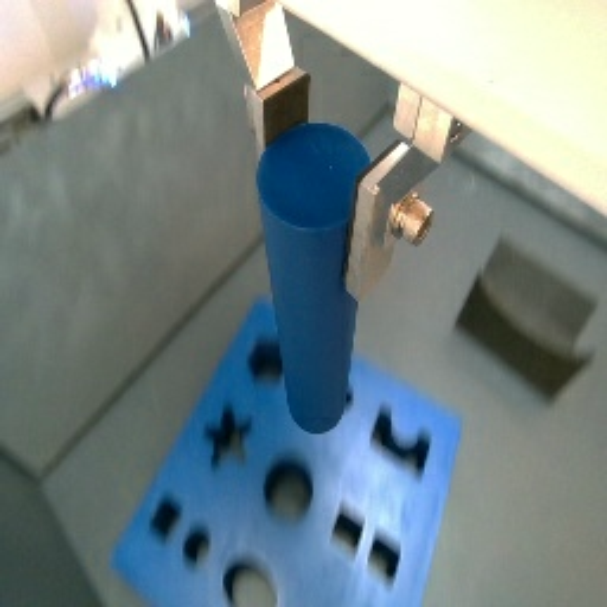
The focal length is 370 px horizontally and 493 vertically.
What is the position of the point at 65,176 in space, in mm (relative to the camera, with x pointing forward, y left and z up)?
(373, 234, 99)

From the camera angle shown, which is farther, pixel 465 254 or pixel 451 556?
pixel 465 254

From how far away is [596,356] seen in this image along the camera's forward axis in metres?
0.435

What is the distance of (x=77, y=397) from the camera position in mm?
388

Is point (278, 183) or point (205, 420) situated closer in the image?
point (278, 183)

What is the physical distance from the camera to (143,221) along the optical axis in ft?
1.374

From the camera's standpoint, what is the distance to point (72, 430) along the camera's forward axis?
1.269ft

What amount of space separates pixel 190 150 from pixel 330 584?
0.376 meters

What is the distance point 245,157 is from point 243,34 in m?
0.377

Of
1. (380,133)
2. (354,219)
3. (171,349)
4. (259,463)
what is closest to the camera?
(354,219)

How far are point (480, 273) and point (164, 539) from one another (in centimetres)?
36.3

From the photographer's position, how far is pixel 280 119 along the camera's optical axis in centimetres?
14.1

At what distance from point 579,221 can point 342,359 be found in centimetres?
50.8

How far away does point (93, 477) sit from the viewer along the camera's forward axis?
376 mm

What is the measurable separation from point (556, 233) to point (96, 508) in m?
0.630

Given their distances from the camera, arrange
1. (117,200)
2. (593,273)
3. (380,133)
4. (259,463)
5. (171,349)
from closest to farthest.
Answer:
(259,463) < (117,200) < (171,349) < (593,273) < (380,133)

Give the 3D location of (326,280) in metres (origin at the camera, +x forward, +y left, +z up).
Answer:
(0.143, -0.011, 0.007)

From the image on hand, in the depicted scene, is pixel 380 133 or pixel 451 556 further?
pixel 380 133

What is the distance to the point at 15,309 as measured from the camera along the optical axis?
1.161 feet

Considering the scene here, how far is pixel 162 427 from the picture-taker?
0.398 m

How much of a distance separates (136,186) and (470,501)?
0.431 meters

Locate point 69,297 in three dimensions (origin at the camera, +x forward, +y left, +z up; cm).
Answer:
(38.1, 23.4, 0.7)

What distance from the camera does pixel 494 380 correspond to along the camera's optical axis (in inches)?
16.61
